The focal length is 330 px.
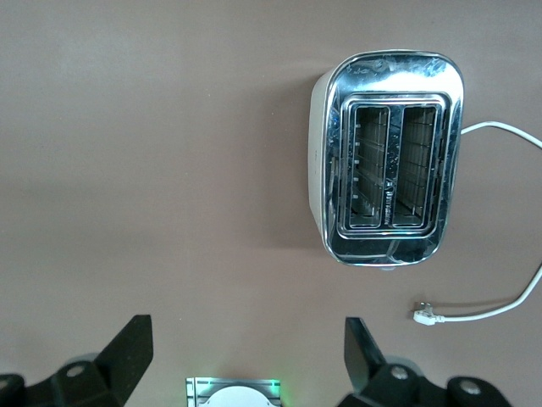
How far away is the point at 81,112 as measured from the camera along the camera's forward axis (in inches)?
20.61

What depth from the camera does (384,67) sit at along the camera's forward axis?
33.7 centimetres

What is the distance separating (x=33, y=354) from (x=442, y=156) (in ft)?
2.67

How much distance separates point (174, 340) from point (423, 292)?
494 millimetres

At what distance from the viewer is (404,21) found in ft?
1.61

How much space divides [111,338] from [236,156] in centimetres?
44.6

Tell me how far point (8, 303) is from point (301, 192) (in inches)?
23.36

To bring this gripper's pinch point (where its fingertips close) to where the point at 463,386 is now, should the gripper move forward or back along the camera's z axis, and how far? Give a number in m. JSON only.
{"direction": "back", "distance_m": 0.068}

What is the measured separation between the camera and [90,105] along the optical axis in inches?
20.50

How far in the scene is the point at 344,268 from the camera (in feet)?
1.99

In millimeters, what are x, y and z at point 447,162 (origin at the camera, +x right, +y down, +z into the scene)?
(196, -48, 365)

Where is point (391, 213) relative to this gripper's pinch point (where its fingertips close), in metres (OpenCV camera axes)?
(0.150, -0.050, 0.220)

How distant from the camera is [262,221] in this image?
579 millimetres

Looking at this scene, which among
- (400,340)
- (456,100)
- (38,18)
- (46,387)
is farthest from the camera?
(400,340)

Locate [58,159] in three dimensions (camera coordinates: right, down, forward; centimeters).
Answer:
(-35.9, -7.5, 54.4)

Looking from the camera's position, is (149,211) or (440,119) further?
(149,211)

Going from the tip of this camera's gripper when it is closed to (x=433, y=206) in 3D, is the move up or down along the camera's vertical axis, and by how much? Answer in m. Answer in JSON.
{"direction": "up", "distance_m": 0.058}

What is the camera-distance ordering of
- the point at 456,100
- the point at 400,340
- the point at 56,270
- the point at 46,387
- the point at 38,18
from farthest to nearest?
the point at 400,340
the point at 56,270
the point at 38,18
the point at 456,100
the point at 46,387

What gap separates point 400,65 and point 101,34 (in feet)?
1.43

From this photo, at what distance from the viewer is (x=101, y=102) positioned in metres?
0.52

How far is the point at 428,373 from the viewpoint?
0.68m

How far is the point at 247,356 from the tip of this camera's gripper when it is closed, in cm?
55.8

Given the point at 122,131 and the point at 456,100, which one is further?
the point at 122,131

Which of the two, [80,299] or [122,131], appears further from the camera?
[80,299]

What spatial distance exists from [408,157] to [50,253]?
0.62 meters

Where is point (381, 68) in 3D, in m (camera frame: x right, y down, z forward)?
(0.112, -0.141, 0.338)

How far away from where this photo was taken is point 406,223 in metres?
0.39
